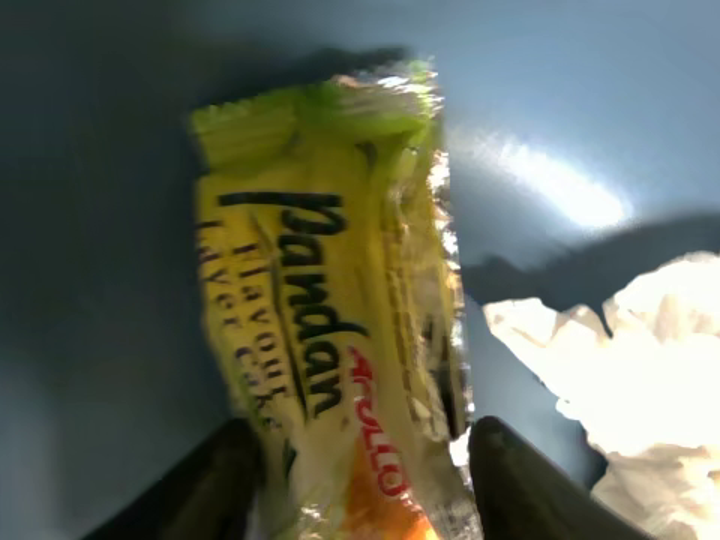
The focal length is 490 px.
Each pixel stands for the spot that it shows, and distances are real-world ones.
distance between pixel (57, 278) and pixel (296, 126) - 58 mm
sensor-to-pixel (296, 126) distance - 78 mm
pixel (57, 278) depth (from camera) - 95 mm
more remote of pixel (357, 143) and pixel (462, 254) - pixel (462, 254)
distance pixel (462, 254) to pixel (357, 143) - 34 mm
